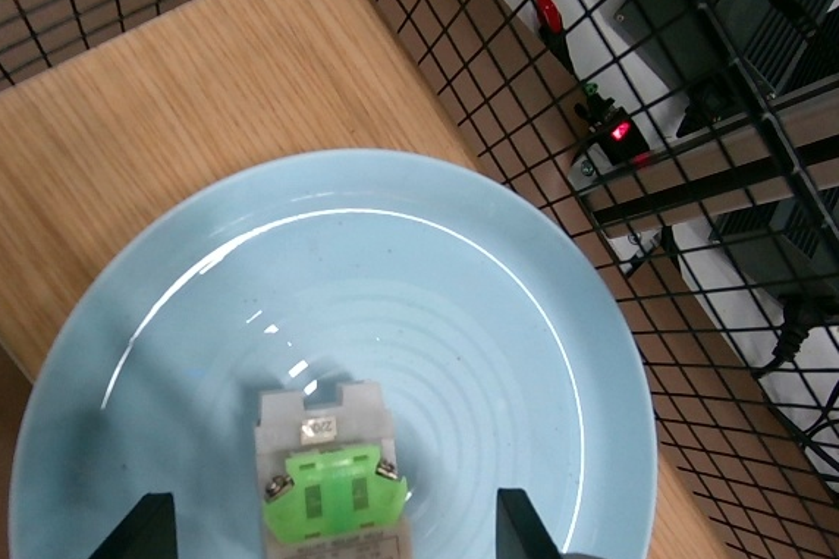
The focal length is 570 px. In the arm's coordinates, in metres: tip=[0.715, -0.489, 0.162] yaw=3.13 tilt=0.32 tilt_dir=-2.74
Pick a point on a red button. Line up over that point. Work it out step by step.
Red button: at (329, 511)
Where the gripper would land: (338, 506)
Error right in the image ≈ -0.007 m
Error up in the image ≈ 0.006 m
Image right, in the arm's axes = (cos(yaw), sin(yaw)) = (cos(3.13), sin(3.13)) = (-1.000, 0.012)
Image up, in the arm's axes = (-sin(yaw), cos(yaw)) = (-0.012, -1.000)
Move = error right * image right + error up * image up = -0.007 * (-1.000, 0.012) + 0.006 * (-0.012, -1.000) = (0.007, -0.006) m
Target = tip + move = (0.715, -0.489) + (0.007, -0.006) = (0.722, -0.495) m
Length of the move = sqrt(0.007^2 + (-0.006)^2) = 0.009 m
Lined up to begin with (within 0.02 m)? 0.009 < 0.02, so yes
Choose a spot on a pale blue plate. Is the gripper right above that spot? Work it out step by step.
Pale blue plate: at (531, 371)
Where the gripper would land: (338, 506)
Error right in the image ≈ 0.070 m
Error up in the image ≈ 0.035 m
Image right, in the arm's axes = (cos(yaw), sin(yaw)) = (cos(3.13), sin(3.13)) = (-1.000, 0.012)
Image up, in the arm's axes = (-sin(yaw), cos(yaw)) = (-0.012, -1.000)
Move = error right * image right + error up * image up = 0.070 * (-1.000, 0.012) + 0.035 * (-0.012, -1.000) = (-0.070, -0.034) m
Target = tip + move = (0.715, -0.489) + (-0.070, -0.034) = (0.645, -0.523) m
Length of the move = sqrt((-0.070)^2 + (-0.034)^2) = 0.078 m
Lined up (within 0.02 m)? 0.078 >= 0.02, so no
